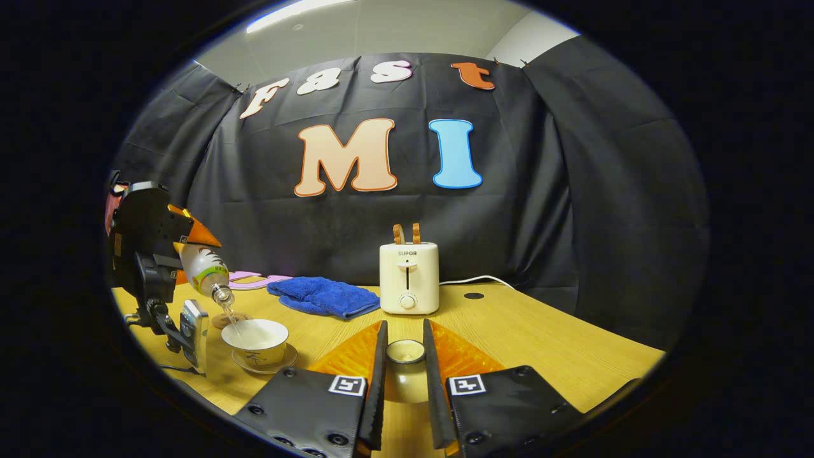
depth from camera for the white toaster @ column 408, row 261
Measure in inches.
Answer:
Roughly 17 in.
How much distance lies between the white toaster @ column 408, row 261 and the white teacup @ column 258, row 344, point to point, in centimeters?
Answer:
Roughly 33 cm.
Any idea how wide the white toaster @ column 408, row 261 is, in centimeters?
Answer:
Roughly 13 cm.
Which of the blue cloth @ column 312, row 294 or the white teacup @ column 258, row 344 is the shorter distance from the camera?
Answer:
The white teacup.
